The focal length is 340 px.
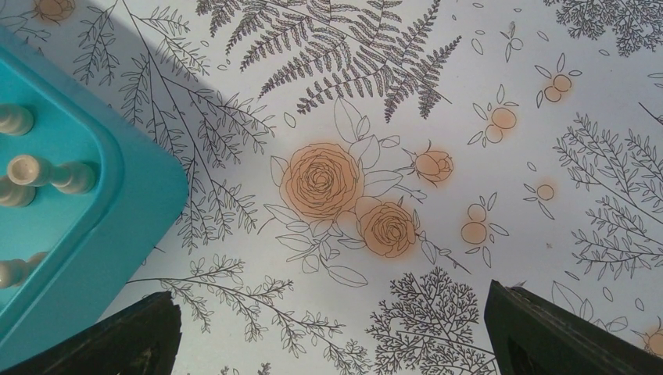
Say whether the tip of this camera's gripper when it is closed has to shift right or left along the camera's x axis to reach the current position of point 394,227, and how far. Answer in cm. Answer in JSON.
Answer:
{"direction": "right", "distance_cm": 2.9}

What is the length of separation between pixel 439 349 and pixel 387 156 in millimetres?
97

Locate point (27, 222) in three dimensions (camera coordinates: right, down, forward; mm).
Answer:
(-152, 16, 166)

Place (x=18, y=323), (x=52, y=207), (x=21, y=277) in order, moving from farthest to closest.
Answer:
(x=52, y=207) > (x=21, y=277) > (x=18, y=323)

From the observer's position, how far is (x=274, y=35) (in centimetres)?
17.8

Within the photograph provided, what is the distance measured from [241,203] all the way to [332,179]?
48 mm

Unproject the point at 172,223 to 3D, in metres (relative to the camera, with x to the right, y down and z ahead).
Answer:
(-0.080, 0.017, 0.167)

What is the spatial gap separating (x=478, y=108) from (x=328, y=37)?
8.8 centimetres

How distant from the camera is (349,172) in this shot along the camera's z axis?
0.170 m

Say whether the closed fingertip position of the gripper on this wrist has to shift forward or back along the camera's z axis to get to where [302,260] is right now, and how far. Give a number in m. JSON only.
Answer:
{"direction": "forward", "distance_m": 0.070}

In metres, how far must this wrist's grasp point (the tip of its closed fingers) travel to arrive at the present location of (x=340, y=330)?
0.075

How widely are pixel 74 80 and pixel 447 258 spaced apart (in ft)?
0.704

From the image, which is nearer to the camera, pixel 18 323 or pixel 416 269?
pixel 18 323

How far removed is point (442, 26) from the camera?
179mm

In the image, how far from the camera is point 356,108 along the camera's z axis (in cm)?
17.4

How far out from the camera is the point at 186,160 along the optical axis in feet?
0.562

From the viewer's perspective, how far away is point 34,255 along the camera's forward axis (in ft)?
0.518

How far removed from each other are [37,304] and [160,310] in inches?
2.46

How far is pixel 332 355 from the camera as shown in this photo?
161mm

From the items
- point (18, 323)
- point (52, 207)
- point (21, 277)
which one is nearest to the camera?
point (18, 323)

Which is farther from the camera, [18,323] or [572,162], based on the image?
[572,162]

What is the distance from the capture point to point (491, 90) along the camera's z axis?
0.175 meters

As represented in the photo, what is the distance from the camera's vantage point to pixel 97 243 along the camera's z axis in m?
0.121

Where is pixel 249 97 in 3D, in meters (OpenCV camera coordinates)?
(-0.043, -0.049, 0.175)

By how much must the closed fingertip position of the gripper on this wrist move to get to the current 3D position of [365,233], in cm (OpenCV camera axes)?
(1.4, -1.2, 7.2)

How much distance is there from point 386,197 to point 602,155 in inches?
4.47
